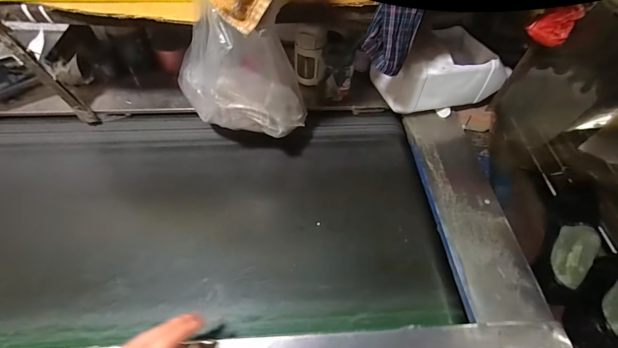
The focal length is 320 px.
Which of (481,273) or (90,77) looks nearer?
(481,273)

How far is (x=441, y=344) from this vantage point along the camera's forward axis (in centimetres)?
47.5

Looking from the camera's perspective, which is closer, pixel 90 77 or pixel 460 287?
pixel 460 287

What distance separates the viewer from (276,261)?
0.565 m

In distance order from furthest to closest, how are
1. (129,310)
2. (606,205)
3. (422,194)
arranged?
(606,205) → (422,194) → (129,310)

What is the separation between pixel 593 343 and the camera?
0.522 metres

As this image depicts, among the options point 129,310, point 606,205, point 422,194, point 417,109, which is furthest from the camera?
point 606,205

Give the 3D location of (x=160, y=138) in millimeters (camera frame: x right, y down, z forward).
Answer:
(-333, -79, 729)

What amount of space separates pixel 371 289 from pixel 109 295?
42.2 cm

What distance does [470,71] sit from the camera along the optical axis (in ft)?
2.236

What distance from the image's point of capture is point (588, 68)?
0.534 metres

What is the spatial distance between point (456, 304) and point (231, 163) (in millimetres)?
499

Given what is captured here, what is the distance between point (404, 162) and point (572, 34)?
1.189 feet

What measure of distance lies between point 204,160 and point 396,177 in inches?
16.16

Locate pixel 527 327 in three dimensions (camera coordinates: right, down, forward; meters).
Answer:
(0.336, 0.236, 0.498)

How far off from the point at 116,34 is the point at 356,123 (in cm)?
57.9

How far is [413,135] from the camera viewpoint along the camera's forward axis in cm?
72.8

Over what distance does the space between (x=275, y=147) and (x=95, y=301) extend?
1.372ft

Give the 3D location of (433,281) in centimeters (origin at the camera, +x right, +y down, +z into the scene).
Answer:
(21.4, 18.4, 55.7)

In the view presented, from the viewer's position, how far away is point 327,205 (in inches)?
24.42

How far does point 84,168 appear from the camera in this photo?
68.3cm

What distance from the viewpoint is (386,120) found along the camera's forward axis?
76.9cm

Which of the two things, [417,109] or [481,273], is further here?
[417,109]
